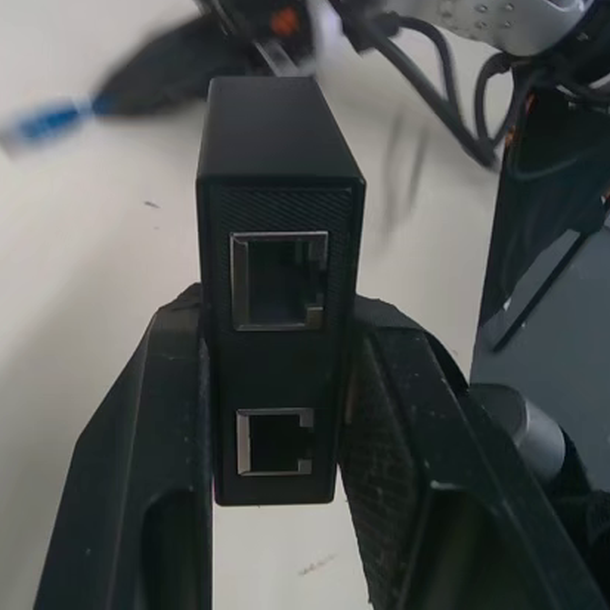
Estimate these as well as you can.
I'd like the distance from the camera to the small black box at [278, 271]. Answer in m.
Its depth is about 0.074 m.
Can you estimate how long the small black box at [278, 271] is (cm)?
It's 7.2 cm long.
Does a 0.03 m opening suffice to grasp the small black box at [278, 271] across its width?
Yes
